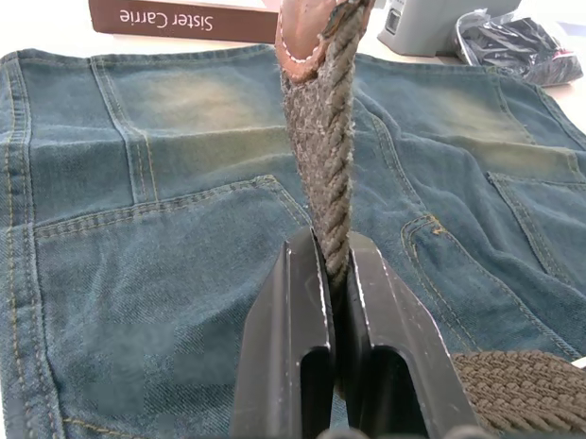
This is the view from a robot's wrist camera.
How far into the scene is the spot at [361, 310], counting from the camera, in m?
0.064 m

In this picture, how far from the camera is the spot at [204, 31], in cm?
42.0 cm

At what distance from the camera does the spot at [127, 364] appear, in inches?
5.6 in

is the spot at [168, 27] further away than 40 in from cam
no

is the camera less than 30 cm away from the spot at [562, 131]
no

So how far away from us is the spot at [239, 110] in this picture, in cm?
31.1 cm

